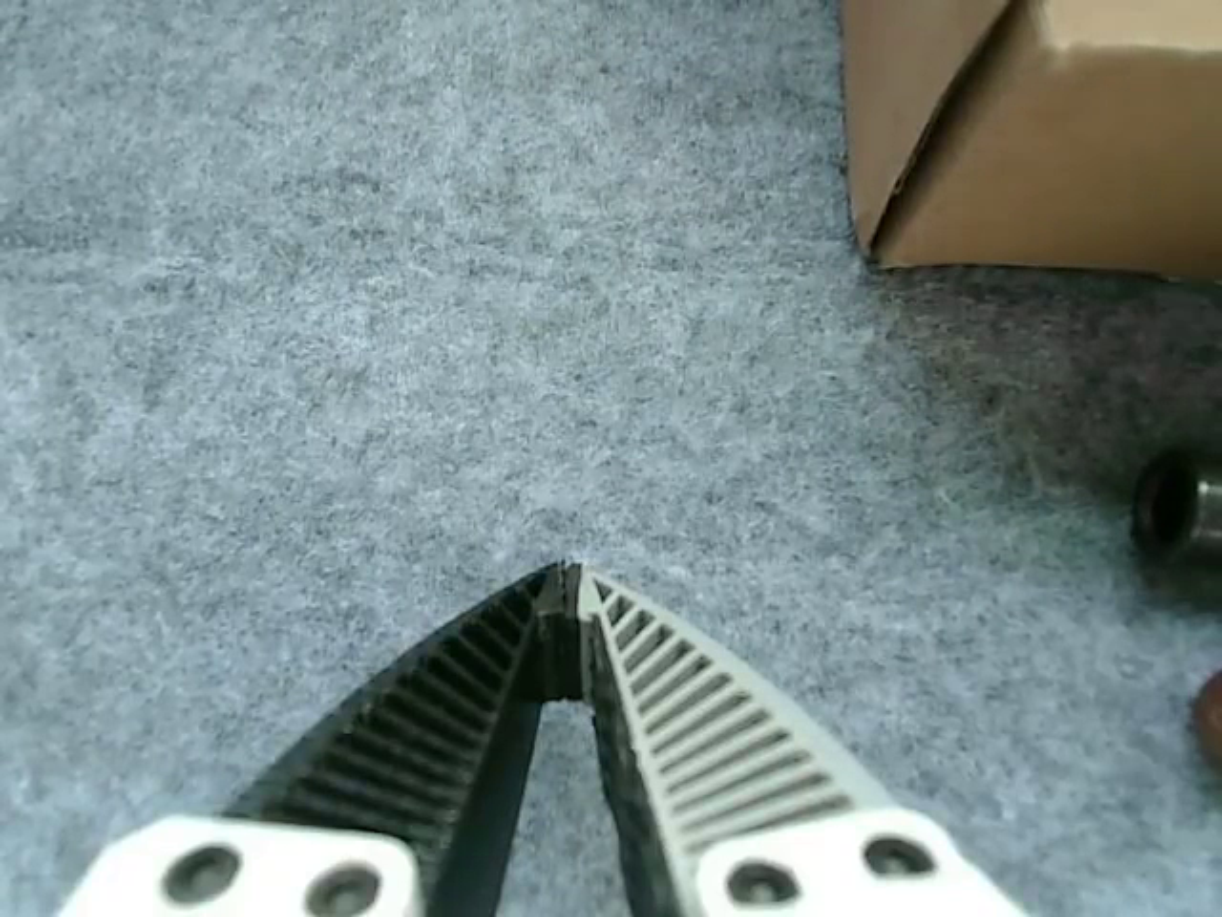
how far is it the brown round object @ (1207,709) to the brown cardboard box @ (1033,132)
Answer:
3.4 in
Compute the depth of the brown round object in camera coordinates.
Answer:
4.9 in
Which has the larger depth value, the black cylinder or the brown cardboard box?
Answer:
The black cylinder
